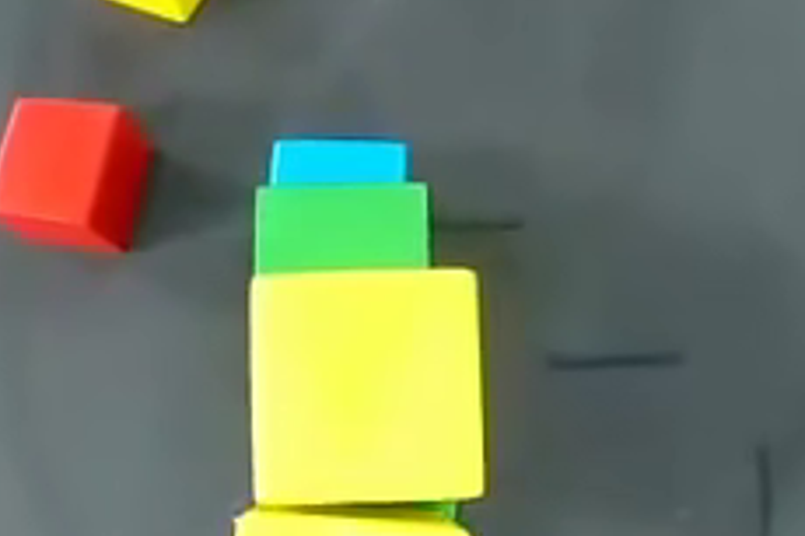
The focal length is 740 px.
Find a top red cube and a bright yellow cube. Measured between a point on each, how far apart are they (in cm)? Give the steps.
Top red cube: at (68, 187), depth: about 15.7 cm
Bright yellow cube: at (362, 355), depth: about 9.5 cm
Gap in the image plane: about 8.0 cm
Depth gap = 15.7 - 9.5 = 6.2 cm
Straight-line distance = sqrt(gap in the image plane^2 + depth gap^2) = sqrt(8.0^2 + 6.2^2) = 10.1 cm
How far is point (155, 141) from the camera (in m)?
0.187
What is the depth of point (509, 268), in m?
0.184
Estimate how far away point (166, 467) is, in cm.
18.1
